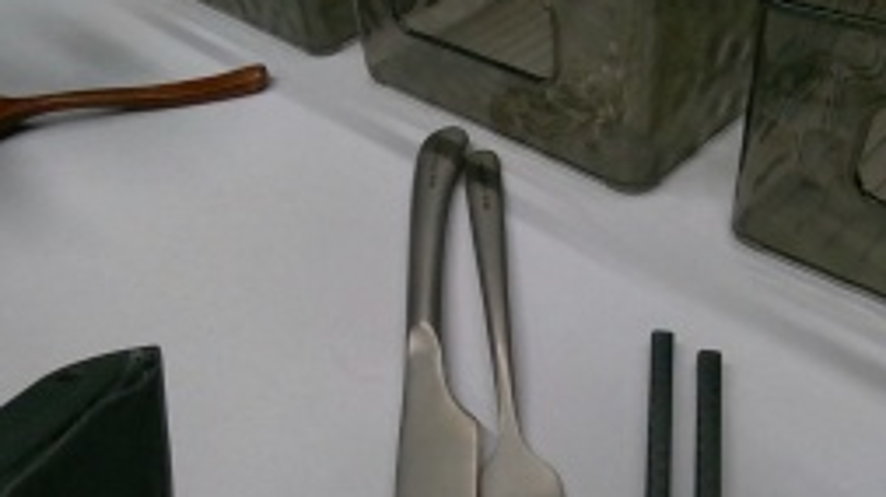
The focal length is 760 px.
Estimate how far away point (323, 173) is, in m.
0.29
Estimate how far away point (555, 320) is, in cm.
22.1
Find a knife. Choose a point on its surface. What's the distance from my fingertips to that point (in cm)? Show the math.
Where the fingertips would meet: at (514, 359), depth ≈ 11.2 cm
Knife: at (435, 425), depth ≈ 19.6 cm
Ahead = object depth - fingertip depth = 19.6 - 11.2 = 8.4 cm
Right of the fingertips ≈ -1.3 cm
Down from the fingertips ≈ 2.2 cm
Total distance = √(ahead² + right² + down²) = √(8.4² + (-1.3)² + 2.2²) = 8.8 cm
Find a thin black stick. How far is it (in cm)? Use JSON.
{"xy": [660, 411], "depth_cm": 19.1}
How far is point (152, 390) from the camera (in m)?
0.08
